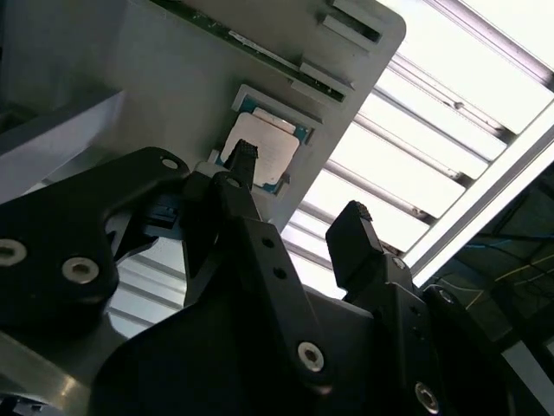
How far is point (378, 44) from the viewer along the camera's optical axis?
0.181m

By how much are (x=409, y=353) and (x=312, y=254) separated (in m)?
0.218

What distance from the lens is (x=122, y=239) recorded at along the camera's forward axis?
0.317ft

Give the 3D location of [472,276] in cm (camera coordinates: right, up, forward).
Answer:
(74.3, -26.6, 128.5)

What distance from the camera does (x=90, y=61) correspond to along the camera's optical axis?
0.701ft

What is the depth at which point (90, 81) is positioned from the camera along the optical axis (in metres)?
0.220

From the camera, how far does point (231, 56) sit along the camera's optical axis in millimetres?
209

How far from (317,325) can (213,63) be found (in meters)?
0.186

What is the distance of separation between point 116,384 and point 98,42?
0.217 m

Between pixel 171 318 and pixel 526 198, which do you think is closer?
pixel 171 318

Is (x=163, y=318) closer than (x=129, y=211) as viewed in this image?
No

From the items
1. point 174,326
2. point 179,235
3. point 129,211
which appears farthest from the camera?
point 179,235

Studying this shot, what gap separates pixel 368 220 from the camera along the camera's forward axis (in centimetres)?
14.5

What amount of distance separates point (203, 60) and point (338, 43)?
3.25 inches

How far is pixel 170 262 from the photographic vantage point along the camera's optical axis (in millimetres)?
305

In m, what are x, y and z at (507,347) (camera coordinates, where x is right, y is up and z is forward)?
(1.016, -0.619, 1.483)

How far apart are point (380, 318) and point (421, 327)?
0.41 inches

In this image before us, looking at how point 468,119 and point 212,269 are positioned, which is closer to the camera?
point 212,269

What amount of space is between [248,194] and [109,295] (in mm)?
57

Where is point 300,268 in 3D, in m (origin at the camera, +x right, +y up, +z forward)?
(0.022, -0.055, 0.301)

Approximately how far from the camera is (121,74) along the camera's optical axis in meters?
0.217

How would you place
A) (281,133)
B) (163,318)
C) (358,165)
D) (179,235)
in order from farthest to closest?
(163,318)
(358,165)
(281,133)
(179,235)

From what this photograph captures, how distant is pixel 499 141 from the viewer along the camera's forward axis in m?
0.238
